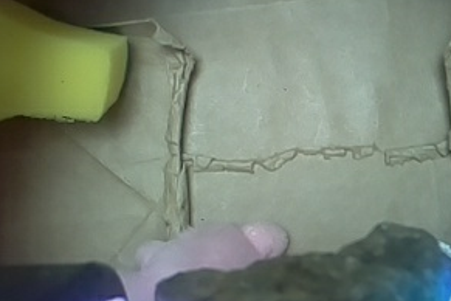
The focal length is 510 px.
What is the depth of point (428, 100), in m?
0.197
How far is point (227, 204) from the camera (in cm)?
19.1
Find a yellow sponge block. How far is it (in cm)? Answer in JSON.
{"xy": [19, 62], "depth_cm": 16.2}
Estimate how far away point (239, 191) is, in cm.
19.2
